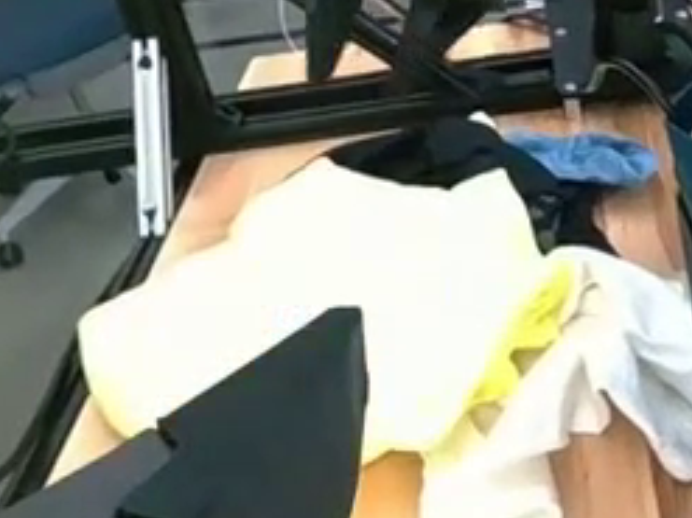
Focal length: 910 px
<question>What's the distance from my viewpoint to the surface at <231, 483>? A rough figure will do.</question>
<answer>It's roughly 7 centimetres from the lens.</answer>
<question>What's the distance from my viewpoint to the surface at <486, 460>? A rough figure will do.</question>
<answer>It's roughly 42 centimetres from the lens.</answer>
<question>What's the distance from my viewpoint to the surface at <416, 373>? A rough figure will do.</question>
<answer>It's roughly 46 centimetres from the lens.</answer>
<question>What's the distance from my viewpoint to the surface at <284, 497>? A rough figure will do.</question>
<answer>It's roughly 8 centimetres from the lens.</answer>
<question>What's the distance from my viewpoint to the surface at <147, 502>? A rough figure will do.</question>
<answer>It's roughly 7 centimetres from the lens.</answer>
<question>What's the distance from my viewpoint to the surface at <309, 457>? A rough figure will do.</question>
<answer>It's roughly 8 centimetres from the lens.</answer>
